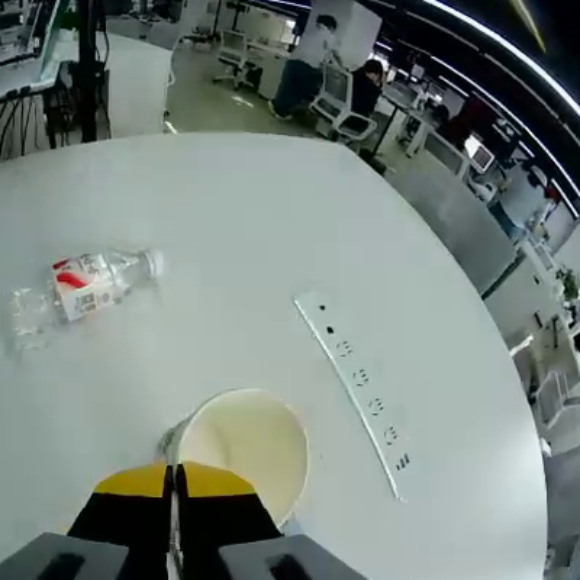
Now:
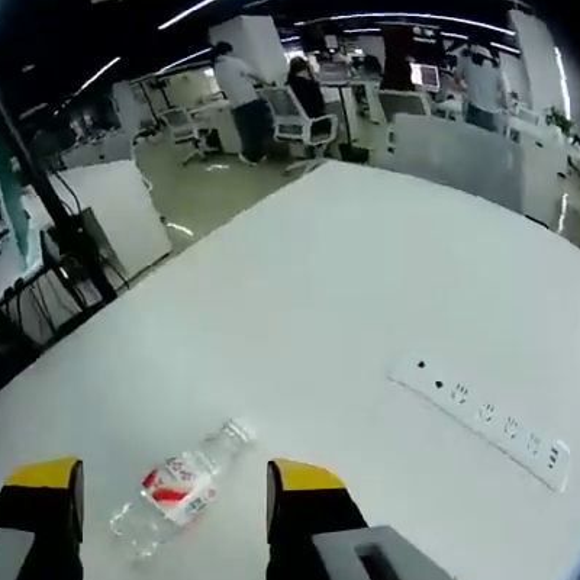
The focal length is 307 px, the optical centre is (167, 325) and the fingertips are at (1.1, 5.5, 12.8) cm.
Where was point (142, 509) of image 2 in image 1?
[41, 293]
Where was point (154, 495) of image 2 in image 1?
[58, 276]
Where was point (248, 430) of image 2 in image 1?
[159, 265]
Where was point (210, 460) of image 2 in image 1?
[117, 272]
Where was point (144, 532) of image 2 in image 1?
[32, 314]
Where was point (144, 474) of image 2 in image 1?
[57, 260]
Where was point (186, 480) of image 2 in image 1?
[90, 274]
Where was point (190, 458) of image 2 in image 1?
[102, 261]
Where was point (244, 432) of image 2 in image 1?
[154, 266]
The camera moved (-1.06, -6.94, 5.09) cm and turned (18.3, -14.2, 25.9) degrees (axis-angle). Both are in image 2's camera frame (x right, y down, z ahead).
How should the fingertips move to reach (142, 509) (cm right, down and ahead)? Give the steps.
In image 1: (41, 293)
Lens distortion: too large to triangulate
Depth ≈ 22.7 cm
Right of the camera ≈ -2.1 cm
Down from the camera ≈ 15.8 cm
From the fingertips = (right, down, depth) − fingertips = (-2.1, 15.8, 22.7) − (1.1, 5.5, 12.8) = (-3.2, 10.3, 9.9) cm
Would the fingertips close on that exact spot? no
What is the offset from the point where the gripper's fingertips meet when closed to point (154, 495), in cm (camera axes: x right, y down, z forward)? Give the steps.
In image 1: (58, 276)
Lens distortion: too large to triangulate
Depth ≈ 23.1 cm
Right of the camera ≈ -1.1 cm
Down from the camera ≈ 14.4 cm
From the fingertips = (right, down, depth) − fingertips = (-1.1, 14.4, 23.1) − (1.1, 5.5, 12.8) = (-2.2, 8.9, 10.3) cm
Would the fingertips close on that exact spot? no
